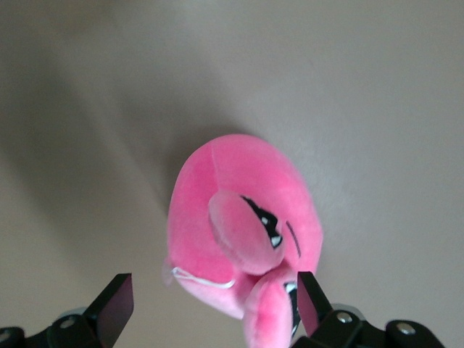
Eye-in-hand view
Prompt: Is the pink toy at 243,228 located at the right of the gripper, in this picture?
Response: Yes.

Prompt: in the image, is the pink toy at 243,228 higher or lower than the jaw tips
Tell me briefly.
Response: The pink toy at 243,228 is higher in the image.

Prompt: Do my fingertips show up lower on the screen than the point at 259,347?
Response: No.

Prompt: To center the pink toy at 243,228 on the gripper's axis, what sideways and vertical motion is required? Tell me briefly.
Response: Go 17 mm right and 27 mm up.

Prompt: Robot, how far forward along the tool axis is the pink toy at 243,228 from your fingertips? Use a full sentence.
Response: Moving straight along its axis, the tool tip reaches the level of the pink toy at 243,228 after 7 mm.

